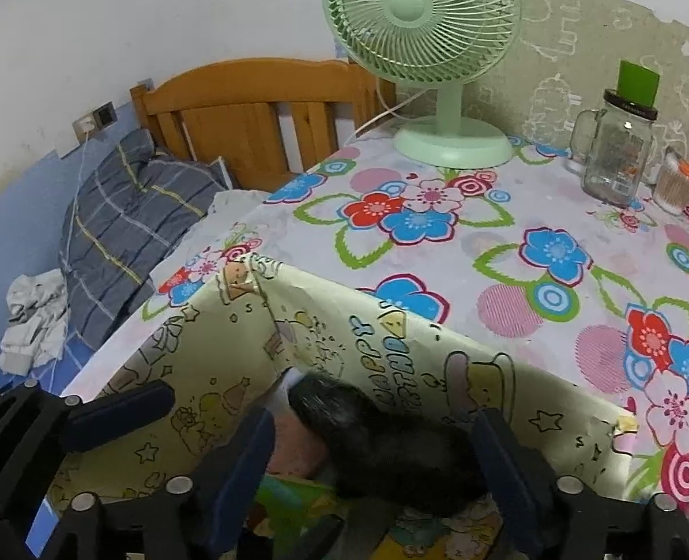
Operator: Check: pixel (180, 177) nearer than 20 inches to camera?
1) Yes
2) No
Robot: 2)
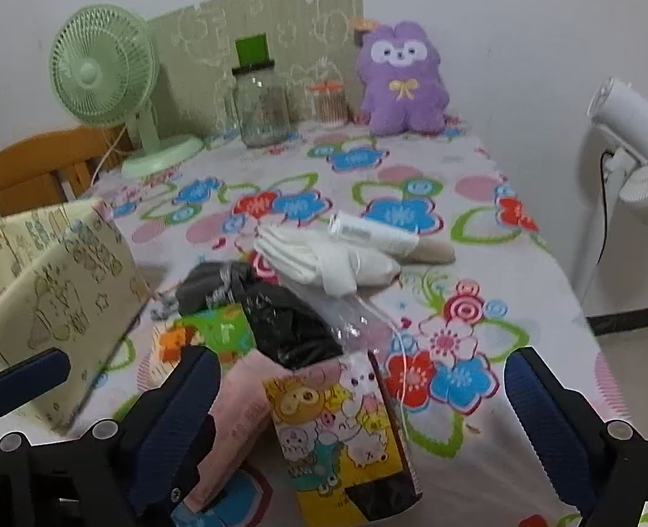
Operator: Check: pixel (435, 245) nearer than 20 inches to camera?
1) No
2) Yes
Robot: 2)
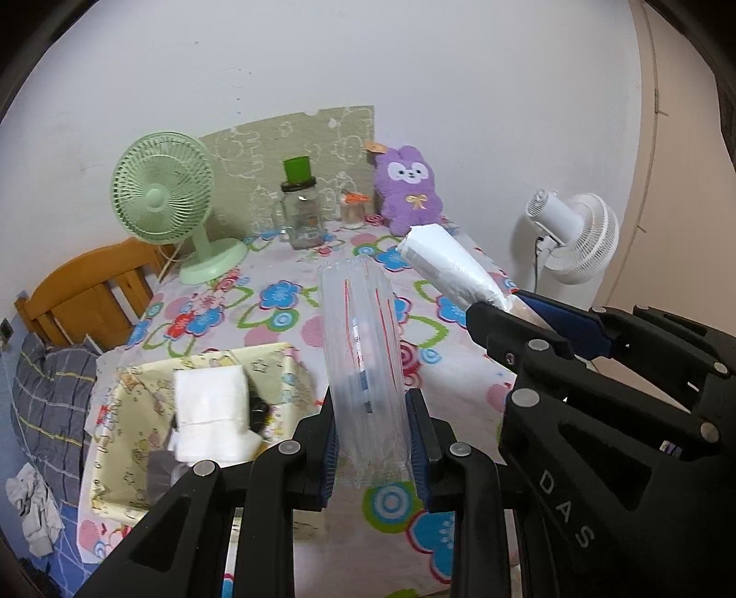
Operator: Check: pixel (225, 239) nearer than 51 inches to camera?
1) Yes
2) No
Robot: 1)
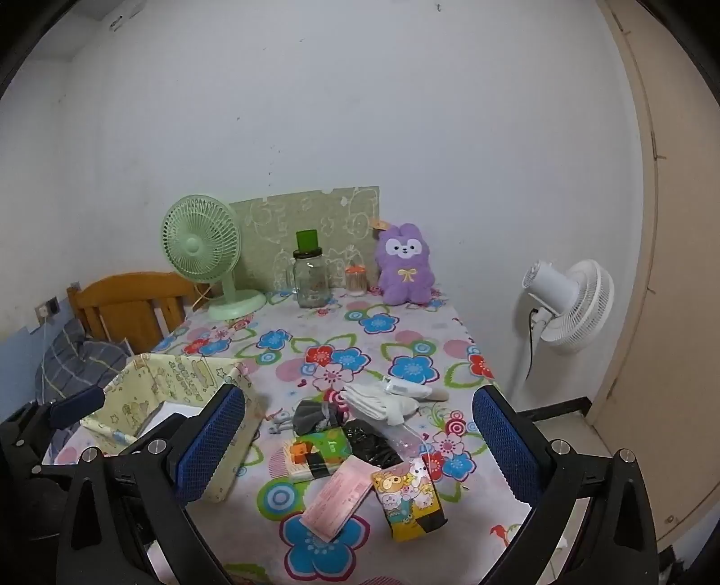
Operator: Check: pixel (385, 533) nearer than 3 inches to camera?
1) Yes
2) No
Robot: 2)
